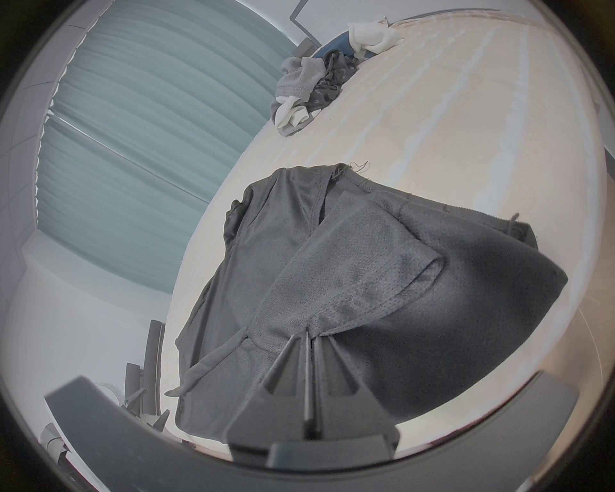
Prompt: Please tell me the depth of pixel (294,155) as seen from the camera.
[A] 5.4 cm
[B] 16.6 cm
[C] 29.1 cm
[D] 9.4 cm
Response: [C] 29.1 cm

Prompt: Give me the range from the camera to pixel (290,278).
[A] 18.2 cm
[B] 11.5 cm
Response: [B] 11.5 cm

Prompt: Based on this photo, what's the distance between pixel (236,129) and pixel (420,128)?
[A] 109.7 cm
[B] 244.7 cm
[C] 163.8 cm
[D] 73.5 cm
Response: [C] 163.8 cm

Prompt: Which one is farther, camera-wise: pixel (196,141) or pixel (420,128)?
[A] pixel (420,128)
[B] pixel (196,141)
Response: [B] pixel (196,141)

